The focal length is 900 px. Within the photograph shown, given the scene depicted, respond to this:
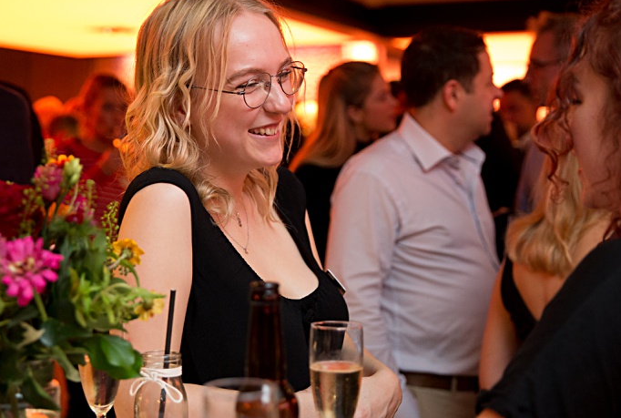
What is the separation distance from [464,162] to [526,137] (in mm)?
1192

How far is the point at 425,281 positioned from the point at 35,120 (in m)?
1.44

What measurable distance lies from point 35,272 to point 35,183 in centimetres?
13

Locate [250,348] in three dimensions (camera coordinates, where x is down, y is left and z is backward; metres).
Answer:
(0.16, 0.07, -1.06)

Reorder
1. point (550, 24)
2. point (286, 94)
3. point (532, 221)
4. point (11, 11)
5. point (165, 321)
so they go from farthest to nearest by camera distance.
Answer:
1. point (11, 11)
2. point (550, 24)
3. point (532, 221)
4. point (286, 94)
5. point (165, 321)

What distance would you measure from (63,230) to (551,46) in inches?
118

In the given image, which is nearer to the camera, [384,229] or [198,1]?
[198,1]

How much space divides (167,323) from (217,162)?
0.52 meters

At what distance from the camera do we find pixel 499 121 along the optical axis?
4.46 meters

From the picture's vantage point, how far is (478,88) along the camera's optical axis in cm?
324

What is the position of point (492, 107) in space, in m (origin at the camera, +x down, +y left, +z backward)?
(-0.37, -0.65, -3.25)

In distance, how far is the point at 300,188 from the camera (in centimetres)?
215

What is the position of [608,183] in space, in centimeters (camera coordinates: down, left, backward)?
(-3, -40, -121)

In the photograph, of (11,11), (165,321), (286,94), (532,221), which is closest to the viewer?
(165,321)

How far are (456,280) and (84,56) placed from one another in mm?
8870

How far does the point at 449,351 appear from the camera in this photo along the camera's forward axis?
10.1ft

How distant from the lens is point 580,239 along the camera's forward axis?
2411mm

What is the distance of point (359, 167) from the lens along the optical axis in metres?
3.01

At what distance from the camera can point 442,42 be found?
328 centimetres

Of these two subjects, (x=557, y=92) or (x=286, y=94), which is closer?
(x=557, y=92)

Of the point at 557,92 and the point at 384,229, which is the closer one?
the point at 557,92

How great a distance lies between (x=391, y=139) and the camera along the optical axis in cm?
312

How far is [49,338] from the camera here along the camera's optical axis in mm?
1060
